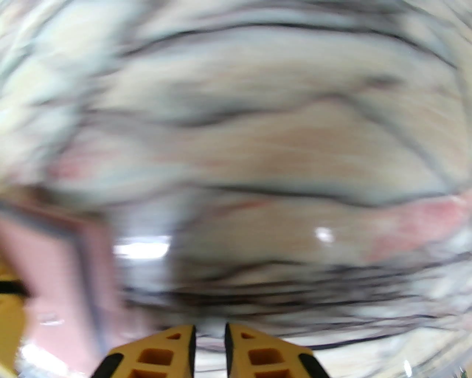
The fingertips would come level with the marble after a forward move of 0.4 inches.
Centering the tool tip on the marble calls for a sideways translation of 0.6 inches right.
